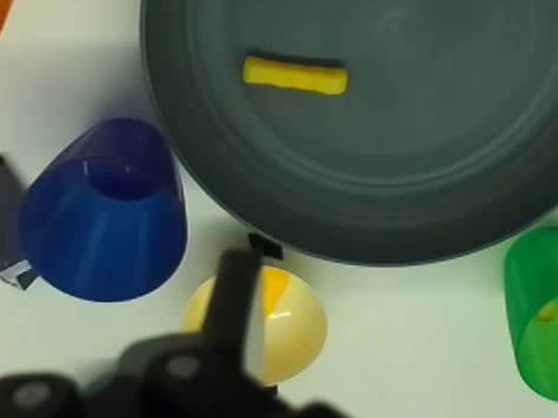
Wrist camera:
The depth of the large dark grey plate near (462, 94) is 18 inches.
Checking the dark blue cup near (103, 231) against the yellow bowl near (293, 335), the farther from the camera turns out to be the yellow bowl.
The camera is separated from the surface at (185, 53) by 17 inches.
Along the camera's viewing axis, the surface at (433, 298) is 21 inches out.
